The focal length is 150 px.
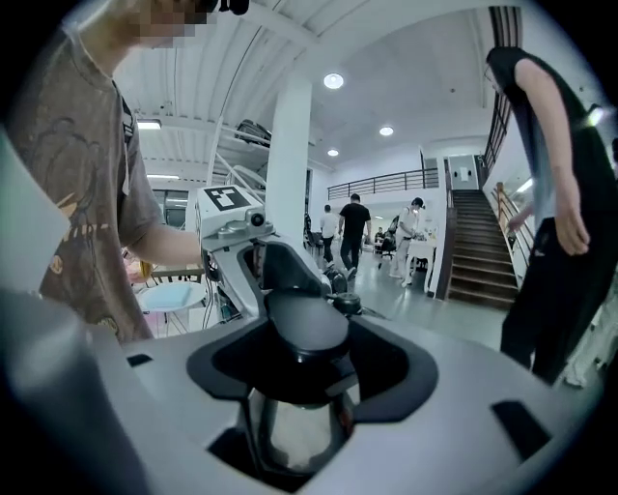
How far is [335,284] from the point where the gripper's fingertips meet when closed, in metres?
1.500

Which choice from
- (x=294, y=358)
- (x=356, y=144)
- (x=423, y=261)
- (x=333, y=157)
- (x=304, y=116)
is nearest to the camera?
(x=294, y=358)

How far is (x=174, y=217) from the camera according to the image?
4506 mm

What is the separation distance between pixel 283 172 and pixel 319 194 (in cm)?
679.9

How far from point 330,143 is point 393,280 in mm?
6548

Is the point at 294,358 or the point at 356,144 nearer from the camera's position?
the point at 294,358

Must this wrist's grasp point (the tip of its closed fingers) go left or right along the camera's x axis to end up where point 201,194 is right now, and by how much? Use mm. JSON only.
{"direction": "left", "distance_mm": 134}

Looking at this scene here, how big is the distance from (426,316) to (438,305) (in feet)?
1.443

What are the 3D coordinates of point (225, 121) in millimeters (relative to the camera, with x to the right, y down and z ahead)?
(-1364, -2016, 1758)

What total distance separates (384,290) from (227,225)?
7.913 ft

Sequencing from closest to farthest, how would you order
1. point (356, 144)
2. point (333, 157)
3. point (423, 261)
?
point (423, 261)
point (356, 144)
point (333, 157)

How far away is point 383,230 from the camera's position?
6653mm

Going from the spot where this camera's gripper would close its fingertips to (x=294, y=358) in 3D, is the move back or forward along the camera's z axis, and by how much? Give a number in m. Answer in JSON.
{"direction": "back", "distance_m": 0.024}

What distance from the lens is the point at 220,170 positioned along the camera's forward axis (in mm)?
1548

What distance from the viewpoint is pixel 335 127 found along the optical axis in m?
4.919

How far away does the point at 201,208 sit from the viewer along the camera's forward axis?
0.146m

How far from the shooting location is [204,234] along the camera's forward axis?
0.149 meters

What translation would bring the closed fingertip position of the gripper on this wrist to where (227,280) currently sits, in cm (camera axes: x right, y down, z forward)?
(-6.8, -2.0, 1.5)

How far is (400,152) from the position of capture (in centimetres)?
516.9

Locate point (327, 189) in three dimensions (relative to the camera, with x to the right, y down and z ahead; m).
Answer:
(1.048, -3.025, 7.747)

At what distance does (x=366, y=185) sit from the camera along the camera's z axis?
6373mm

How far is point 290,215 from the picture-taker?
1.074 m

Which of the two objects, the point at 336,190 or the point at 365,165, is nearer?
the point at 365,165

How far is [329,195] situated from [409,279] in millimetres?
6637

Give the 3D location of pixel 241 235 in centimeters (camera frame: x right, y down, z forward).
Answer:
(-8.3, -1.1, 17.0)

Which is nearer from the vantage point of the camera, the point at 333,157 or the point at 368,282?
the point at 368,282

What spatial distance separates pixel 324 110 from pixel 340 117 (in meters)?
0.668
